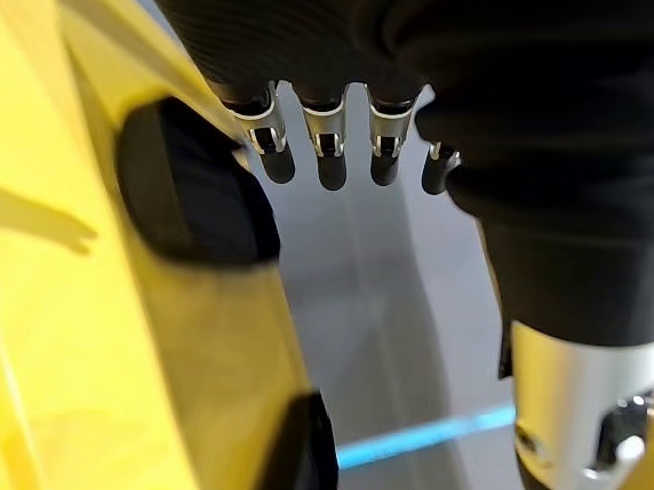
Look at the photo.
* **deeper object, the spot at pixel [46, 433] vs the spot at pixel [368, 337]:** The spot at pixel [368, 337].
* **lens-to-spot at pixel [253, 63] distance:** 9.1 cm.
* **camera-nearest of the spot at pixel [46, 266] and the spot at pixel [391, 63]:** The spot at pixel [391, 63].
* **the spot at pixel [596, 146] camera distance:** 4.7 cm.
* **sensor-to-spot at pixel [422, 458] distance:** 74.4 cm.
